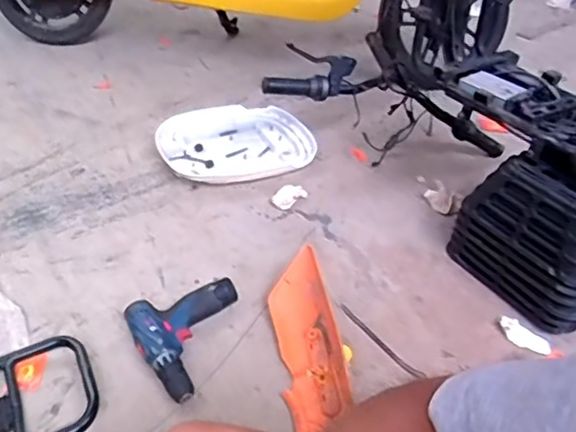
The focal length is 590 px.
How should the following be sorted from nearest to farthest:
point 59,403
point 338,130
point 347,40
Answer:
point 59,403 < point 338,130 < point 347,40

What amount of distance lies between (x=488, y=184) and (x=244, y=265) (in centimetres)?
44.8

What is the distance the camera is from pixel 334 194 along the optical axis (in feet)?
4.120

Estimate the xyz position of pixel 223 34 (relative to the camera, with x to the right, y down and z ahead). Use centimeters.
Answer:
(-20.1, -56.8, 179.9)

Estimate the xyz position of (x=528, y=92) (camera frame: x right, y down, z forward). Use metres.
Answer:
(0.421, -0.220, 1.083)

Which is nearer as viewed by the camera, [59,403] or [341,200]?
[59,403]

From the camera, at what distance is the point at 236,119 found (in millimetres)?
1403

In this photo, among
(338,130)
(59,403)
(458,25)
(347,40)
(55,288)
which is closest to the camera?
(59,403)

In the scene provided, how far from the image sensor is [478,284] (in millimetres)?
1125

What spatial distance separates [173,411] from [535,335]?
59.7 cm

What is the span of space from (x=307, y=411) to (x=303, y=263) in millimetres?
248

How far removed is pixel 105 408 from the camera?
2.789ft

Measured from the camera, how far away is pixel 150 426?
82.9 cm

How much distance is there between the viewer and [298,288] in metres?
1.000

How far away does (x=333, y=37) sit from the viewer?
1893 mm

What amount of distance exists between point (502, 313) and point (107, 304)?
68.5 cm

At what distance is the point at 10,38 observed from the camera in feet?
5.398

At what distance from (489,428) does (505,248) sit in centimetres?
79.7

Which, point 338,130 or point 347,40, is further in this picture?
point 347,40

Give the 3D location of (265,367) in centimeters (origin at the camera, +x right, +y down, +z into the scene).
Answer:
(-3.7, 23.4, 92.7)

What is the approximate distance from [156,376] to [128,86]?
2.872 ft

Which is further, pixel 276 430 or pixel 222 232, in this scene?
pixel 222 232

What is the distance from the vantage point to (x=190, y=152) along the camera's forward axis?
1294mm
